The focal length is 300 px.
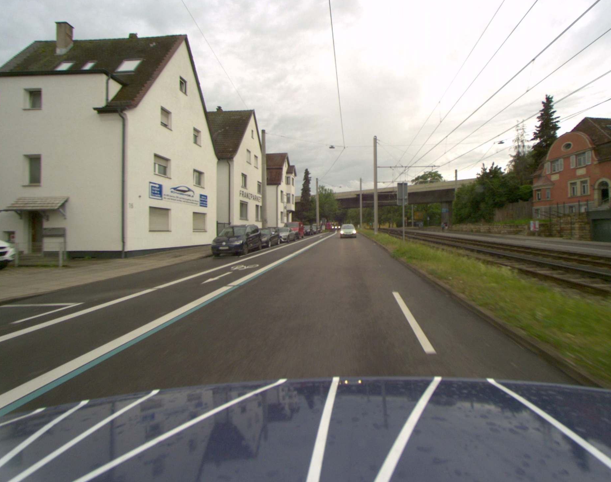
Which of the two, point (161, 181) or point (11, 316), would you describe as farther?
point (161, 181)

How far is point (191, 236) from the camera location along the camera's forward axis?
21.2 m

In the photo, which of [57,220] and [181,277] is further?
[57,220]

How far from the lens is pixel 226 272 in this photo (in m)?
11.8

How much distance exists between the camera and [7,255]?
11759 millimetres

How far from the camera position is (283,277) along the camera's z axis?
980 centimetres

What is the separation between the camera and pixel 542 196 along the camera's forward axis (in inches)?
1431

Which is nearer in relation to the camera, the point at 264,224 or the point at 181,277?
the point at 181,277

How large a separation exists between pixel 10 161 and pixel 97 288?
11.8 meters

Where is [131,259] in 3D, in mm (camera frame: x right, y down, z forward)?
(-8437, 870, 15869)

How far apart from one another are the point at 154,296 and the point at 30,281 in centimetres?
525

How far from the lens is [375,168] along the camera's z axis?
100 feet

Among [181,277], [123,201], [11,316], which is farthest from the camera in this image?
[123,201]

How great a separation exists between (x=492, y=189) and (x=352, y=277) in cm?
4031

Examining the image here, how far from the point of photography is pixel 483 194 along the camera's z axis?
4288 centimetres

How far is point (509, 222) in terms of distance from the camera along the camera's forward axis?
35407 mm

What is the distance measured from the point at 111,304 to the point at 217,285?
2.48m

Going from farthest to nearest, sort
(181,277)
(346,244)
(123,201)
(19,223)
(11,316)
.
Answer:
(346,244) > (19,223) > (123,201) > (181,277) > (11,316)

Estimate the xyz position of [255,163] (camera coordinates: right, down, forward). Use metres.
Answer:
(-5.29, -8.68, 33.89)

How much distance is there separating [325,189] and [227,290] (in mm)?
58357

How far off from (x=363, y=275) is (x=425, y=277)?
6.65ft

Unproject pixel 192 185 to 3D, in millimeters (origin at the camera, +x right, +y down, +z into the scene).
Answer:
(-7463, -3765, 21096)

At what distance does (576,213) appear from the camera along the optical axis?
28595 millimetres
